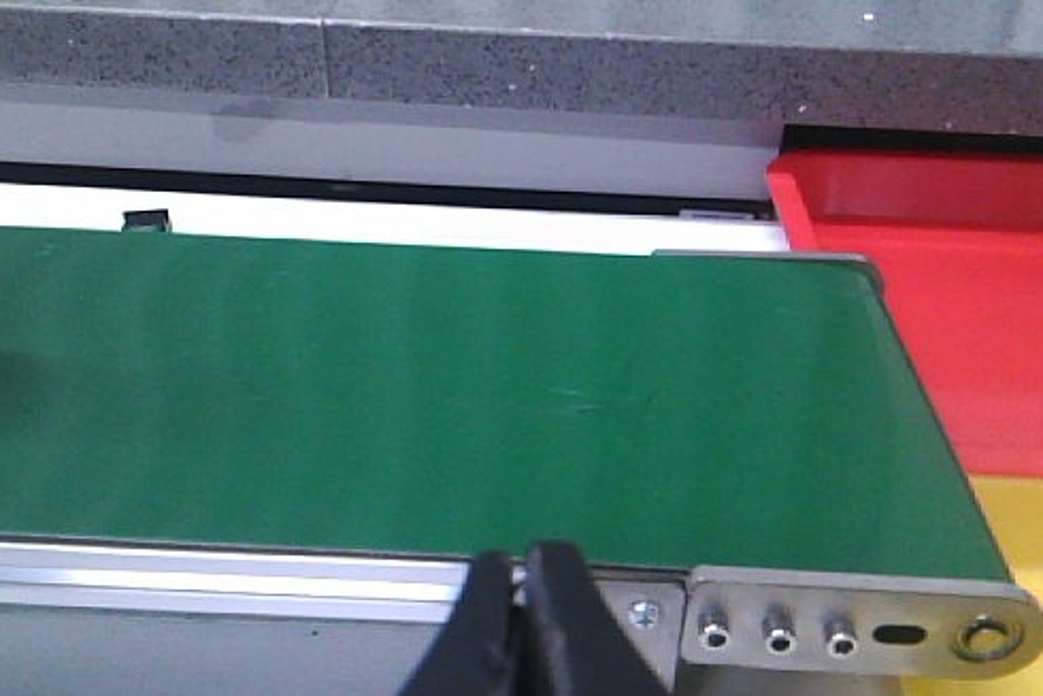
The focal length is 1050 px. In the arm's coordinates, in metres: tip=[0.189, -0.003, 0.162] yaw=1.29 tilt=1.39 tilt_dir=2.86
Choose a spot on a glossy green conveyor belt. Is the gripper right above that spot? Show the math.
Glossy green conveyor belt: pixel (660, 411)
Spot straight below the gripper: below the picture
Error right in the picture ≈ 0.034 m
Error up in the picture ≈ 0.156 m
Picture right, in the arm's axes = (cos(yaw), sin(yaw)) = (cos(1.29), sin(1.29)) = (0.277, 0.961)
Picture up, in the arm's axes = (-sin(yaw), cos(yaw)) = (-0.961, 0.277)
Move = error right · picture right + error up · picture up = 0.034 · (0.277, 0.961) + 0.156 · (-0.961, 0.277) = (-0.140, 0.076) m
New position = tip + move = (0.189, -0.003) + (-0.140, 0.076) = (0.049, 0.073) m
Distance to move = √((-0.140)² + 0.076²) = 0.159 m
Lined up (within 0.02 m)? 0.159 ≥ 0.02, so no
